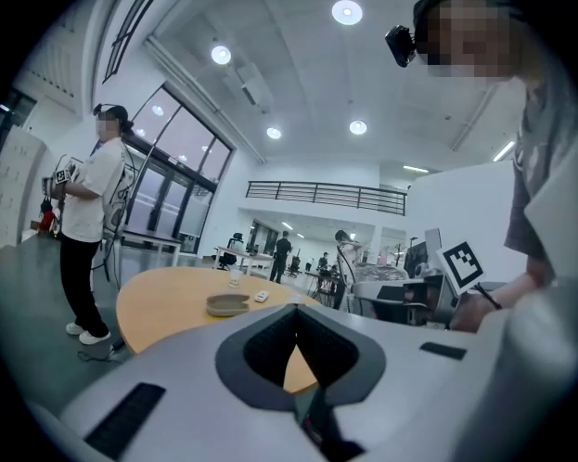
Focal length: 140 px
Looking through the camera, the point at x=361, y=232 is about 4.5m away.
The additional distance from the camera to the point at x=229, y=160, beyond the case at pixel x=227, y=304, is 4.5m.
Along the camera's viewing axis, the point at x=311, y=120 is 4.0m out.
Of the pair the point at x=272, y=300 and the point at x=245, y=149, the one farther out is the point at x=245, y=149.
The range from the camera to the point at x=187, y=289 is 0.5m.
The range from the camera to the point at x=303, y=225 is 5.7m.
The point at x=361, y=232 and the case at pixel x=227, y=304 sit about 4.9m from each other.
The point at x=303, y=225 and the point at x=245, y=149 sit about 4.0m from each other.
